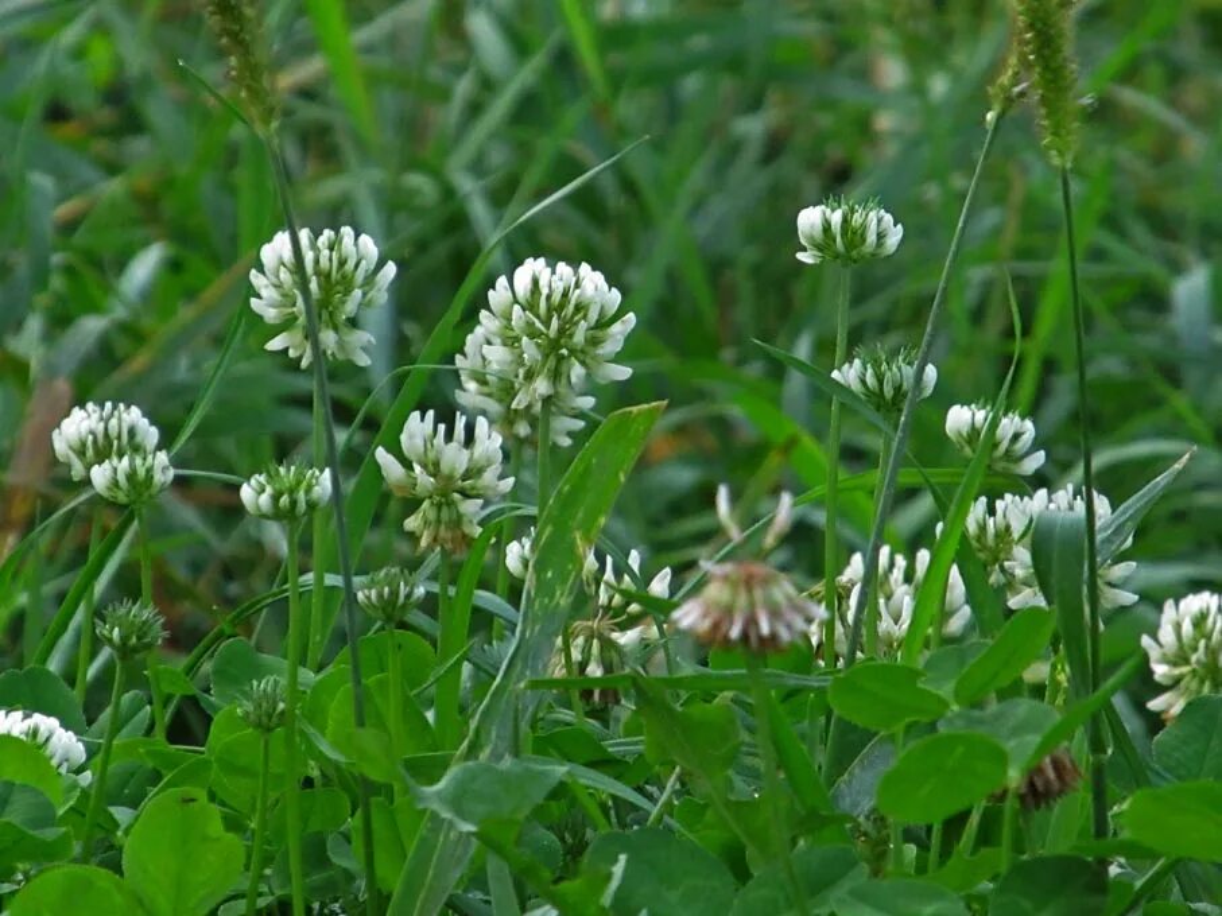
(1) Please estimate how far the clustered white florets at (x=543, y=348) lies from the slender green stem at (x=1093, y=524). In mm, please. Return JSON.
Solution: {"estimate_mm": 79}
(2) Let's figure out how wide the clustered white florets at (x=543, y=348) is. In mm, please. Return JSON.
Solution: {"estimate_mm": 23}
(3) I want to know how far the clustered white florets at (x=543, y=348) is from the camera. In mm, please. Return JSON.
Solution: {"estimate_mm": 424}
